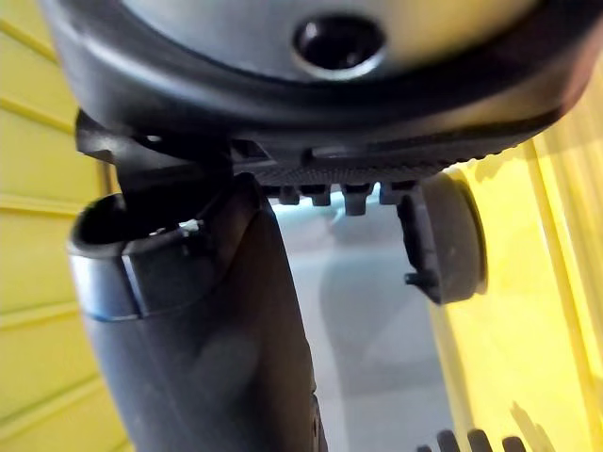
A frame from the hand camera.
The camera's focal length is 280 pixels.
the spot at pixel x=459, y=111 range from camera	5.3 cm.
straight-line distance the spot at pixel x=272, y=371 to the spot at pixel x=550, y=189	14.2 cm.
the spot at pixel x=459, y=111 ↔ the spot at pixel x=227, y=314 distance	5.8 cm.
d(the spot at pixel x=250, y=189, the spot at pixel x=275, y=330)	3.6 cm.
